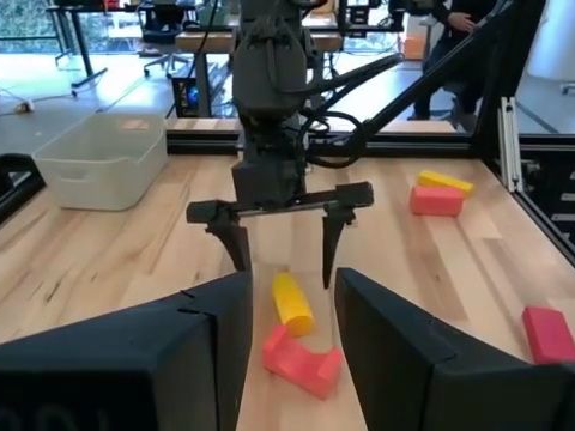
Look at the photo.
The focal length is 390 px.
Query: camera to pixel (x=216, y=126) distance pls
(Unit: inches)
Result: 31.1
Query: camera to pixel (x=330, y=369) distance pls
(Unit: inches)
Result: 12.6
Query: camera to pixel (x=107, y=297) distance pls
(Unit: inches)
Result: 15.8
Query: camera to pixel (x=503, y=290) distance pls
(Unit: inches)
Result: 17.0
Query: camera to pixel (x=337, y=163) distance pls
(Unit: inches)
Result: 26.9
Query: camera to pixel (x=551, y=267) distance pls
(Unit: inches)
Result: 18.2
